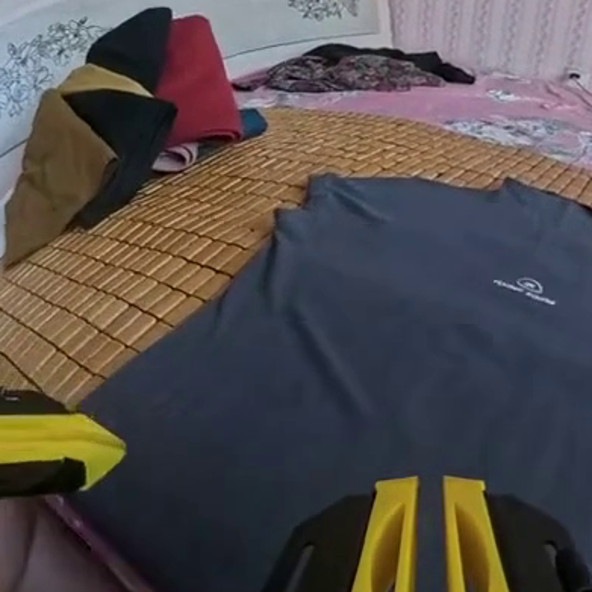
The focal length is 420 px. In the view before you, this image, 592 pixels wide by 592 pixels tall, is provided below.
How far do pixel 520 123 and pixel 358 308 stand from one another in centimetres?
76.1

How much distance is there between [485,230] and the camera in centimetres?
43.3

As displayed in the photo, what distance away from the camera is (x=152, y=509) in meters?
0.23

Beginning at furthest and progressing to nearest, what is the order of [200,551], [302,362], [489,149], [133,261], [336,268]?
[489,149], [133,261], [336,268], [302,362], [200,551]

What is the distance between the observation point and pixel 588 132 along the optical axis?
842 millimetres

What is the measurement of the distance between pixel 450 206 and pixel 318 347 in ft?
0.88

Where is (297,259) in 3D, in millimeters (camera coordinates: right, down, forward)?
(1, -33, 405)

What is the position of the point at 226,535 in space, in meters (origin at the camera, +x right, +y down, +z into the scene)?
(-0.045, 0.124, 0.210)

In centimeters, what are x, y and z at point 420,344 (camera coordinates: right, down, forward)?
(8.8, 3.3, 30.1)

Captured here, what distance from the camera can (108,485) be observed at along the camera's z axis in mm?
256

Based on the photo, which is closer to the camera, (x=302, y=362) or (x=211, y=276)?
(x=302, y=362)

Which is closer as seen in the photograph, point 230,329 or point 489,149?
point 230,329

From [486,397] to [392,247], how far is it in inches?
7.77

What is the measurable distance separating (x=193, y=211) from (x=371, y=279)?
28.7 centimetres

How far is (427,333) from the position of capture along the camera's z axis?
30.9 cm

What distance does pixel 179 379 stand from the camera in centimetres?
31.4

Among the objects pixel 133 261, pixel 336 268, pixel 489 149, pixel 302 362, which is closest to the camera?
pixel 302 362

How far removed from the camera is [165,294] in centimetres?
41.4

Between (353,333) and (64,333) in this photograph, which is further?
(64,333)

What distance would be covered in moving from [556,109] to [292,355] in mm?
1119

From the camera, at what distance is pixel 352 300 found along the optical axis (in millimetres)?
352

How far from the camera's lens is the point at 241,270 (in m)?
0.41

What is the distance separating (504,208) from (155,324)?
39.1 centimetres
